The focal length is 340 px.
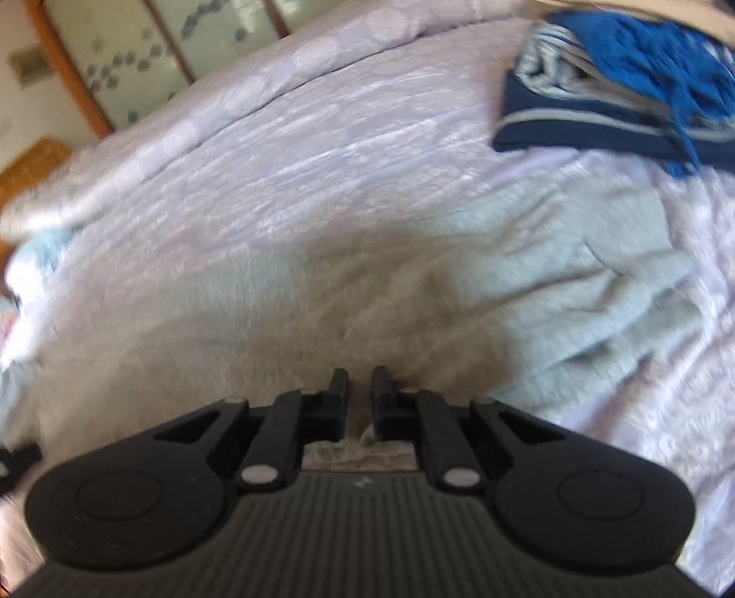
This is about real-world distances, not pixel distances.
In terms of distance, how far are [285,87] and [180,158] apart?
30.8 cm

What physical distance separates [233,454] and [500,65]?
56.5 centimetres

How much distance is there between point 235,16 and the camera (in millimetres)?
1414

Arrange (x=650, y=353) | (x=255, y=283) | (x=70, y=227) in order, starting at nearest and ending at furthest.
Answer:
(x=650, y=353) < (x=255, y=283) < (x=70, y=227)

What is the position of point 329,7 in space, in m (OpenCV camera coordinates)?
(-0.177, -1.685, 1.473)

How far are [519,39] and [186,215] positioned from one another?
26.80 inches

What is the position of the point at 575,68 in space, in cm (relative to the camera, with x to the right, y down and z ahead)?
(17.8, -18.9, 19.4)

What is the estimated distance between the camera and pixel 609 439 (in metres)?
0.10

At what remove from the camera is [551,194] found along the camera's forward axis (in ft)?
0.66

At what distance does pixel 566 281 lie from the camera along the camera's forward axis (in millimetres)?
141

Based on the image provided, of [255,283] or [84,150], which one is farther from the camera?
[84,150]

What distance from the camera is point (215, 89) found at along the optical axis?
74.6 cm

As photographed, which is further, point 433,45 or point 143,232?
point 433,45

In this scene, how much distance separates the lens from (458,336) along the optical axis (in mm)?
146

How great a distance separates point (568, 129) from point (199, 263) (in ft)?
1.16

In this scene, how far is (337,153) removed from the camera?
0.36 meters

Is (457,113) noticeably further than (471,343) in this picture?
Yes

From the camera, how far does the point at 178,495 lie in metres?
0.05

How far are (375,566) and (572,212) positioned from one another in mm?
217

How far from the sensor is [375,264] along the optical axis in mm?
202

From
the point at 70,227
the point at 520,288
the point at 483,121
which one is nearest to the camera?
the point at 520,288

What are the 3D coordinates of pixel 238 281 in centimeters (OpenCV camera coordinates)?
(-9.7, -1.3, 26.4)

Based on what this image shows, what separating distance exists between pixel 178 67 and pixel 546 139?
2228 mm
